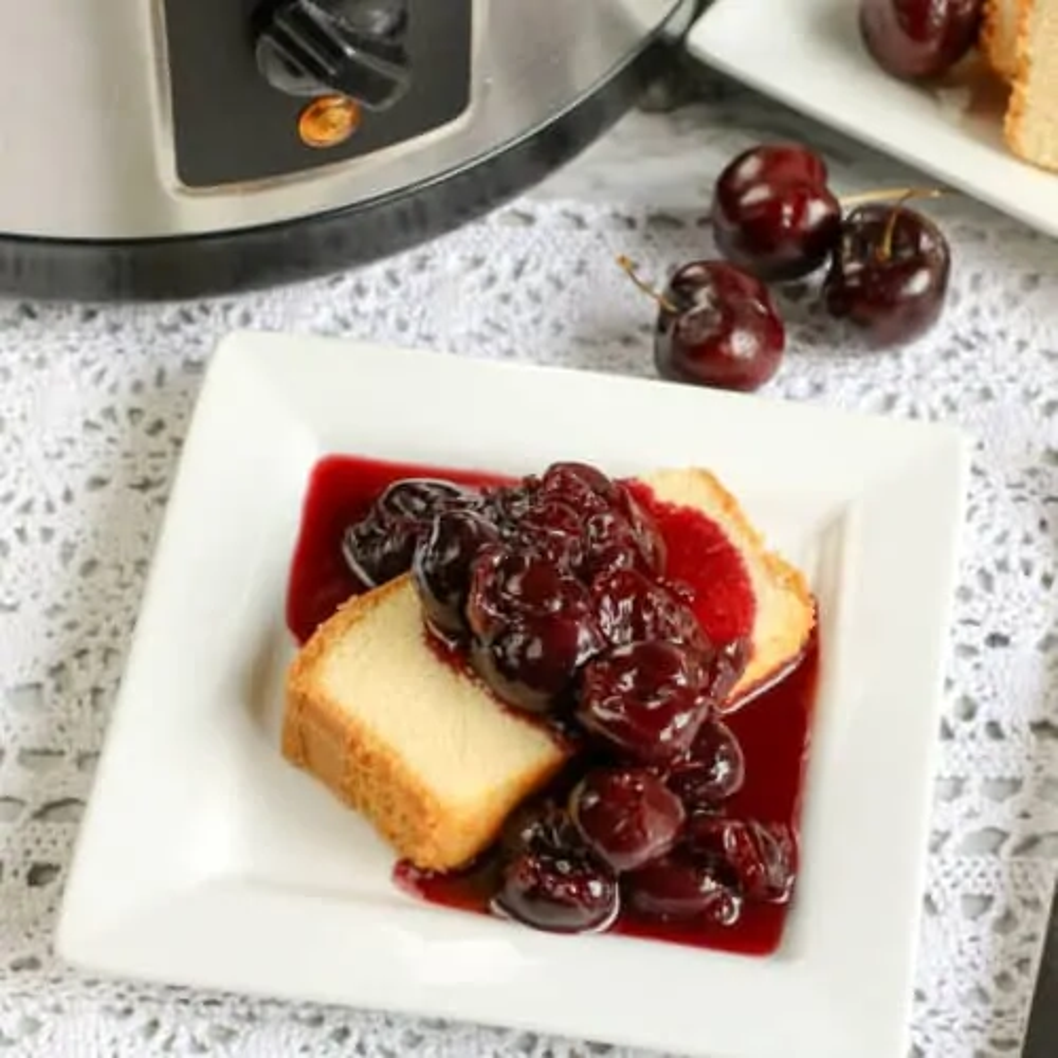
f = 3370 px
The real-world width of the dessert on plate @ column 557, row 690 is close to 100mm.
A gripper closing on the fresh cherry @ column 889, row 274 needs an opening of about 24mm.
